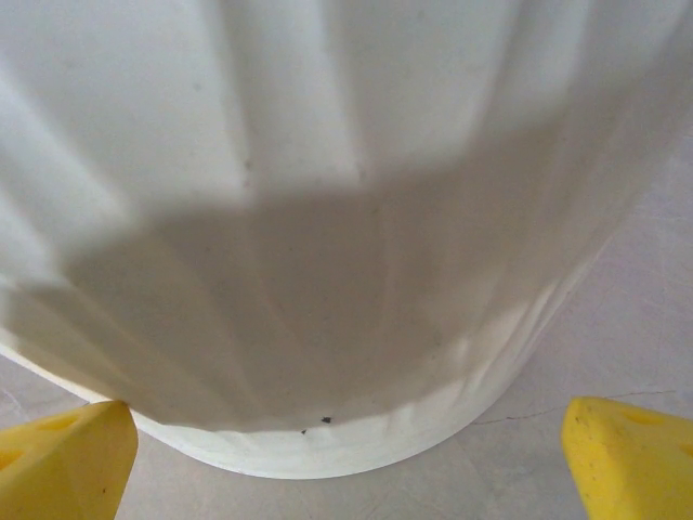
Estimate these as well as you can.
[request] What's the range from the camera to pixel (219, 287)?
[reply] about 6.5 cm
[request] What's the range from the camera to pixel (100, 317)?
[reply] about 7.0 cm
[request] What's the range from the camera to pixel (642, 248)?
[reply] about 19.6 cm
[request] What's the range from the camera to pixel (77, 311)?
[reply] about 6.9 cm
[request] What's the range from the camera to pixel (553, 416)?
[reply] about 15.2 cm
[request] What's the range from the camera to pixel (118, 239)?
[reply] about 5.7 cm
[request] How far off is pixel (175, 488) from pixel (100, 317)?
[reply] about 10.8 cm
[request] I'd like the distance from the camera to pixel (175, 488).
[reply] about 15.0 cm
